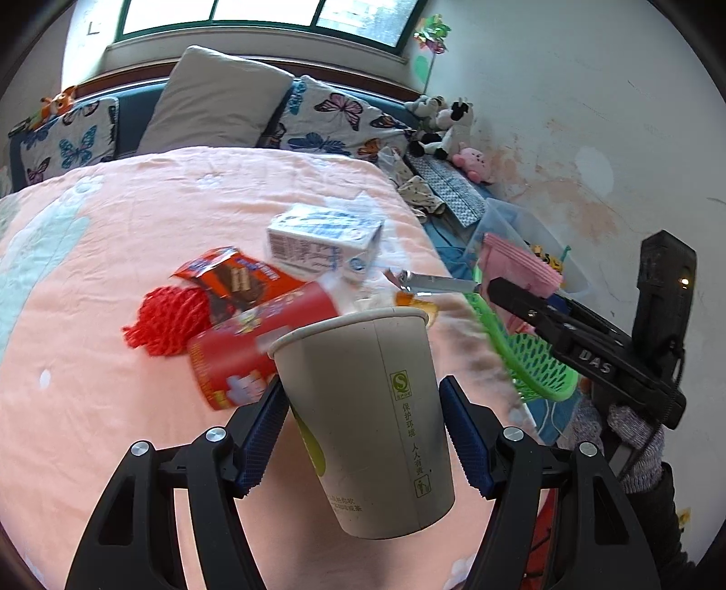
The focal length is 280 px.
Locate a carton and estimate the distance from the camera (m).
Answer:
(321, 240), 0.256 m

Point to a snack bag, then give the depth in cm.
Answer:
(235,281), 22.4 cm

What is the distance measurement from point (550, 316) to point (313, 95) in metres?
1.181

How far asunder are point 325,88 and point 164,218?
1.001 m

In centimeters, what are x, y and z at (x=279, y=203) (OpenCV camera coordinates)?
(-11.5, -14.8, 36.0)

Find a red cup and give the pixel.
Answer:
(253,344)

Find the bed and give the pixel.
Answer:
[114, 218]

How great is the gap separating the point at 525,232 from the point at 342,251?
3.399 feet

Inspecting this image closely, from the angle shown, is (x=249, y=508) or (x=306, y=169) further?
(x=306, y=169)

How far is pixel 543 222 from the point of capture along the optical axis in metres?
0.915

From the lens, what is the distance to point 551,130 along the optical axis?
0.759 meters

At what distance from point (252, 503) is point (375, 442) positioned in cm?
14.1

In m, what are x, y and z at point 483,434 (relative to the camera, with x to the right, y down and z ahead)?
(0.038, 0.039, 0.076)

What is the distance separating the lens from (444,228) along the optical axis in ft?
3.596

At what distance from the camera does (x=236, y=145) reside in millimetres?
846

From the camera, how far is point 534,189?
0.919 meters

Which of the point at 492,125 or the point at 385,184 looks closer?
the point at 385,184

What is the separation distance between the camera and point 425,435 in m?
0.089

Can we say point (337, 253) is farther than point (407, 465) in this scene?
Yes

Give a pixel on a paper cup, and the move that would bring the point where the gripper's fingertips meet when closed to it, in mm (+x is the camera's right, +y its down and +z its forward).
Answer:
[366,417], offset (2, 0, -45)

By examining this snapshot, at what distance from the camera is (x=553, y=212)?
2.827 ft

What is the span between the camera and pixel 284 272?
0.949 ft
